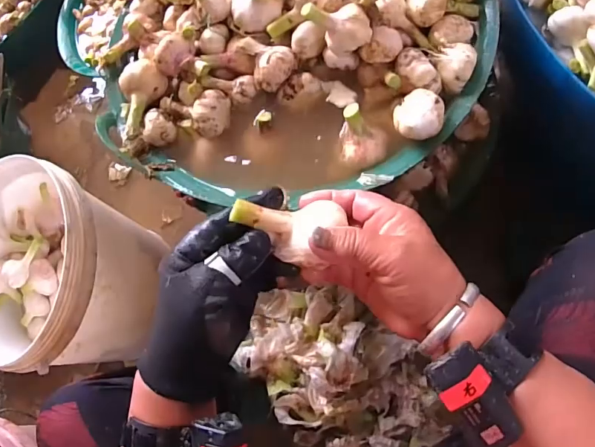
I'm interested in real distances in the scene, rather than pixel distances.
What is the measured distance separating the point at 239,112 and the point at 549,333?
0.403 m

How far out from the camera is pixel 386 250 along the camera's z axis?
0.278m

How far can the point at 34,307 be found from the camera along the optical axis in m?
0.671

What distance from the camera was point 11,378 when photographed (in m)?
0.926

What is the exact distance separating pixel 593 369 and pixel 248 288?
0.260 m

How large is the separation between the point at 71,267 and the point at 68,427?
0.697 ft

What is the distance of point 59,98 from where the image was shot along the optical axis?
1104 mm

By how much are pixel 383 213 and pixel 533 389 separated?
0.523 ft

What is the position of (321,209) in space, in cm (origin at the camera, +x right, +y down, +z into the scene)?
(1.7, -0.9, 31.7)

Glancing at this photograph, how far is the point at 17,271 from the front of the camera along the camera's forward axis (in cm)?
62.3

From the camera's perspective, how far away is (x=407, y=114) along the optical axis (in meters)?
0.431

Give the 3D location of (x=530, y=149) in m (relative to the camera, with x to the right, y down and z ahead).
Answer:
(0.376, -0.119, 0.662)

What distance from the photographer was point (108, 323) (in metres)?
0.622

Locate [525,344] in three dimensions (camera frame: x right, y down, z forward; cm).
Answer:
(14.4, 7.7, 25.6)

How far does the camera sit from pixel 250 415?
66.7cm

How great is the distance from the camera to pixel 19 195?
67.3 centimetres
